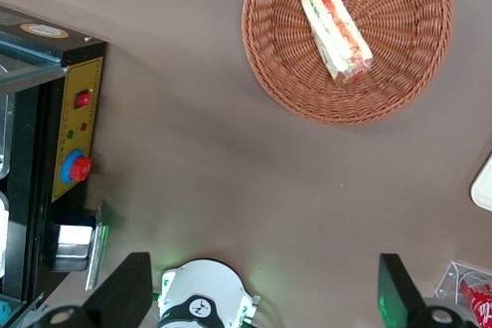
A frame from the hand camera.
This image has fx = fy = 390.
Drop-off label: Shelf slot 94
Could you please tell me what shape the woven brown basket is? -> The woven basket is round.
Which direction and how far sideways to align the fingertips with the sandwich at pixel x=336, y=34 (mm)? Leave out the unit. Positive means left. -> -66
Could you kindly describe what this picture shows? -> The picture looks down on a grey-brown surface with a wrapped sandwich in a wicker basket, a black machine with a yellow control panel on the left, a red bottle partly in view at the lower right, and black gripper fingers along the bottom edge.
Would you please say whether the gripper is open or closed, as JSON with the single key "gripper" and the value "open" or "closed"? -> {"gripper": "open"}
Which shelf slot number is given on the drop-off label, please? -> Slot 94
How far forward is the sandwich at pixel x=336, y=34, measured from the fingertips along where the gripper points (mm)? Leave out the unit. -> 364
